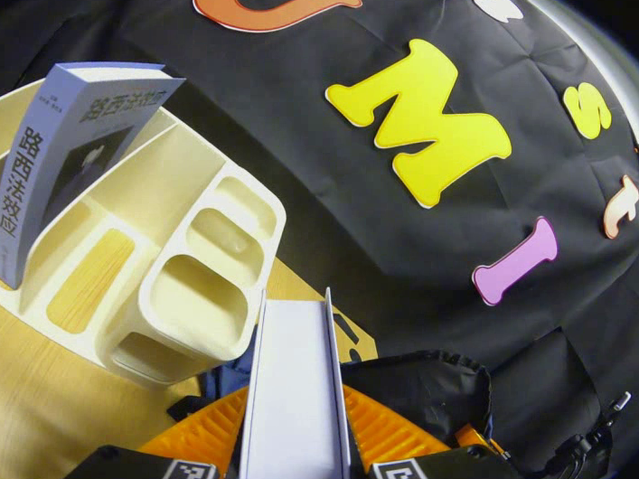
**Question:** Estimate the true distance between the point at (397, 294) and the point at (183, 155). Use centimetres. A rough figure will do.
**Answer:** 62 cm.

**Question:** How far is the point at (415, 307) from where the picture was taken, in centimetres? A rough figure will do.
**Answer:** 74 cm.

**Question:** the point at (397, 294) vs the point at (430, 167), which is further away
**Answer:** The point at (397, 294).

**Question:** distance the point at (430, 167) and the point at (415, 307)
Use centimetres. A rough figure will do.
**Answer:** 43 cm.

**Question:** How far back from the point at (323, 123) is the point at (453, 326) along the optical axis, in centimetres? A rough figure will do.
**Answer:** 19 cm.

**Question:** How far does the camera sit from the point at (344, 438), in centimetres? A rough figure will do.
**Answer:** 8 cm.

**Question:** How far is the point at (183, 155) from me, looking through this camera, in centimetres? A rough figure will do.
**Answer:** 31 cm.

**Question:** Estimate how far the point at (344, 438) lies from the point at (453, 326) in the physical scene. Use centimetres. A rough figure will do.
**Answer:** 76 cm.

